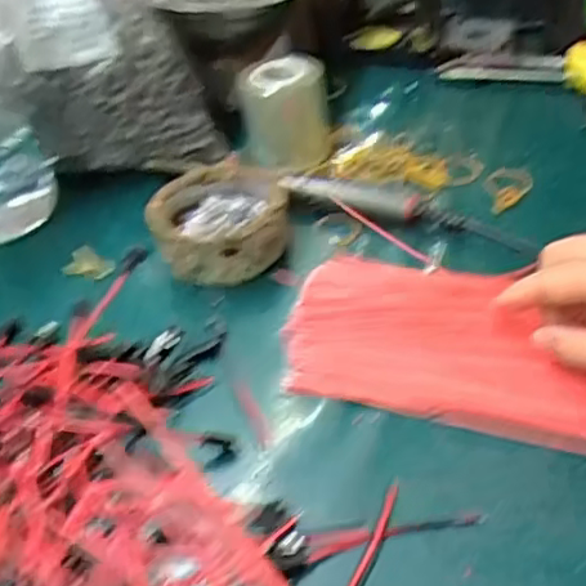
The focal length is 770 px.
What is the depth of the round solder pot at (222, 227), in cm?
50.1
